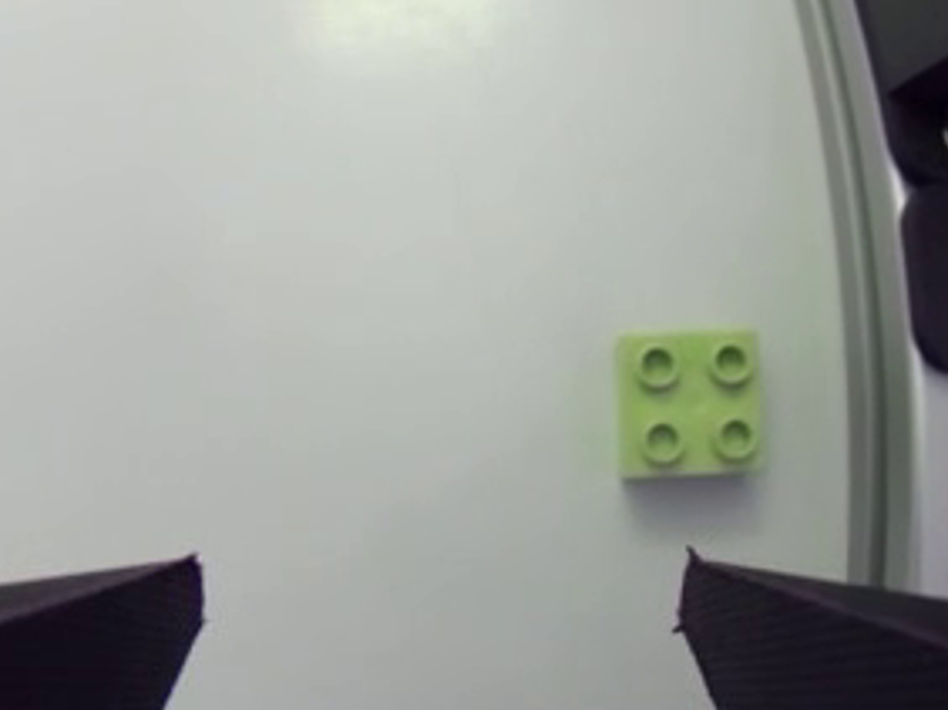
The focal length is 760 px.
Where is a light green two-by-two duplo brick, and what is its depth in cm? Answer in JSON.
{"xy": [690, 402], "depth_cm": 16.2}
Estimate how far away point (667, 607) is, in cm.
17.1
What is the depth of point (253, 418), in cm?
19.3
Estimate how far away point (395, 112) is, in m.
0.20
